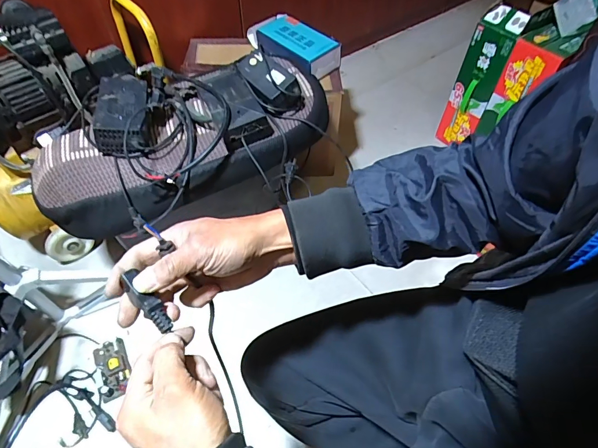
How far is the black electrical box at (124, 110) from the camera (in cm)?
73.3
